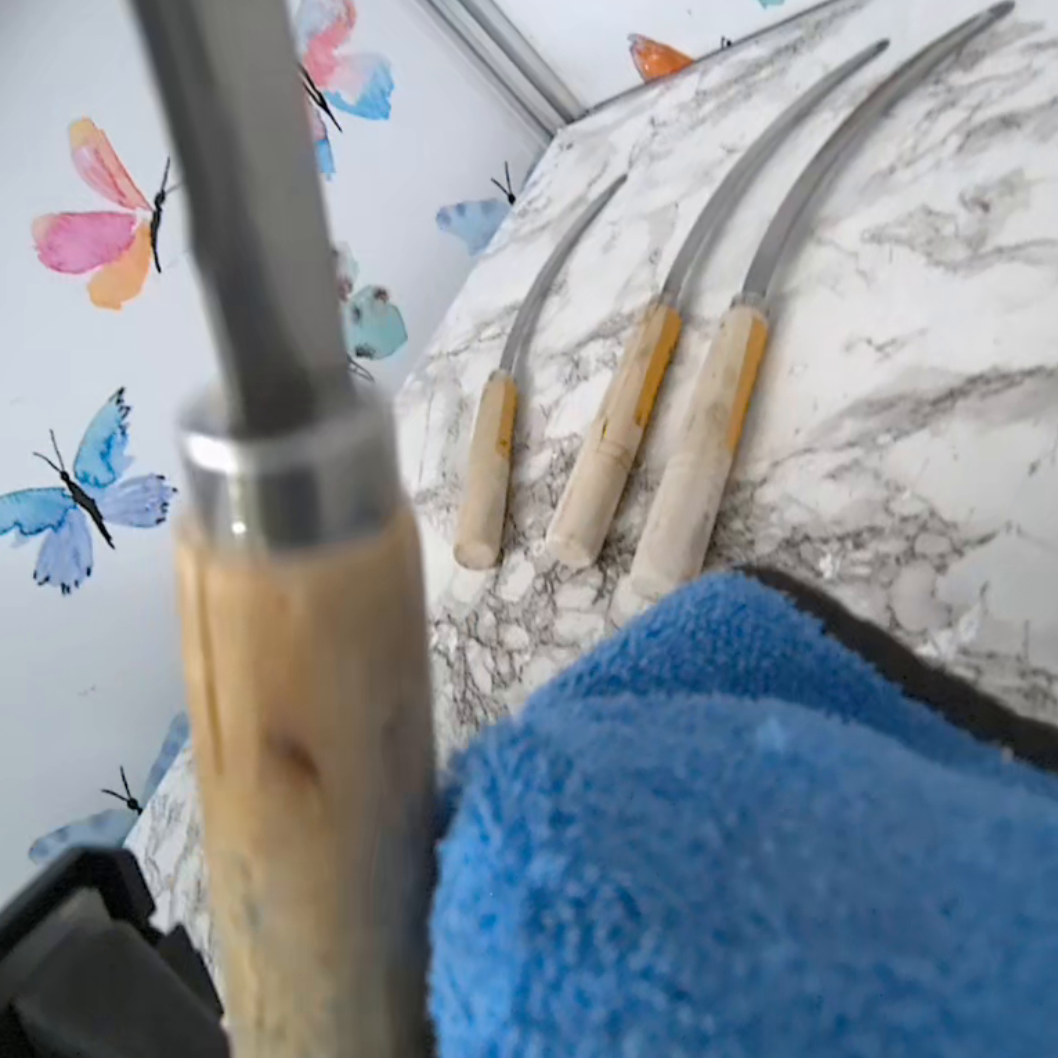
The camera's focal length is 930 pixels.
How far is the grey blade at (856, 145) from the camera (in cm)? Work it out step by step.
Real size: about 13.8 cm
Endpoints: (745, 276), (964, 21)
Apparent size = sqrt((964 - 745)^2 + (276 - 21)^2) = 336 px
Distance = focal length * real size / apparent size = 930 * 13.8 / 336 = 38.2 cm
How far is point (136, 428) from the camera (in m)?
0.68
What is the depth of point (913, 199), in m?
0.37
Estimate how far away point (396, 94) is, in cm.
73.0
